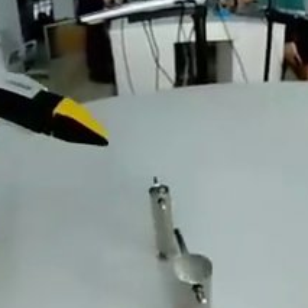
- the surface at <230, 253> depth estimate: 23 centimetres
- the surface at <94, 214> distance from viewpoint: 29 centimetres
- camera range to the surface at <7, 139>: 48 centimetres
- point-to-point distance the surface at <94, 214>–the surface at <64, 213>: 3 centimetres
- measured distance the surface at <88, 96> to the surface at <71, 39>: 167 centimetres
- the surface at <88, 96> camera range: 308 centimetres
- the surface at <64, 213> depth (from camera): 29 centimetres
